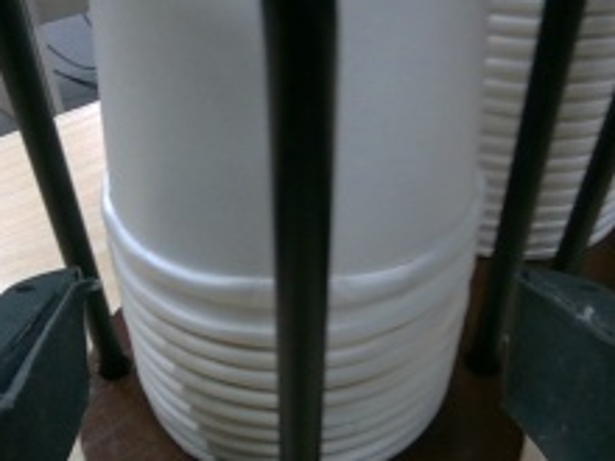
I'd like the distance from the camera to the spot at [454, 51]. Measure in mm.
Its depth is about 89 millimetres.
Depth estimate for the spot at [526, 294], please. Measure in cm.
The depth is 9.0 centimetres.
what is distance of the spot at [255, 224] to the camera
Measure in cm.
It's 8.8 centimetres away.
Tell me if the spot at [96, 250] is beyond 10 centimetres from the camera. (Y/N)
Y
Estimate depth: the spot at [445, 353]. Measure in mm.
Roughly 125 millimetres.
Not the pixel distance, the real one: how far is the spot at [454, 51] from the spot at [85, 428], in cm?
About 11.0 centimetres apart.
